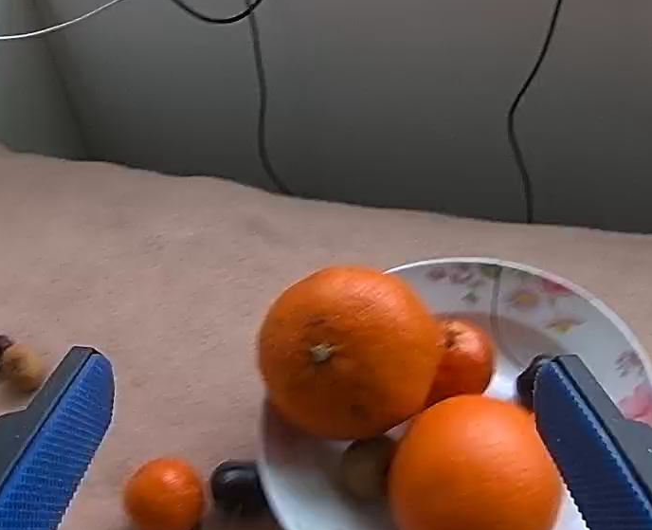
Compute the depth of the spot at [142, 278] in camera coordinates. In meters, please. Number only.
0.356

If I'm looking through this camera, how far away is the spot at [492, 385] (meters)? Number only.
0.277

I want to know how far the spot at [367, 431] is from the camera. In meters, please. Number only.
0.226

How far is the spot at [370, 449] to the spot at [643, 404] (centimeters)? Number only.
12.3

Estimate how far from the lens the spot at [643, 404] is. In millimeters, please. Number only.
228

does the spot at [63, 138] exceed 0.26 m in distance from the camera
yes

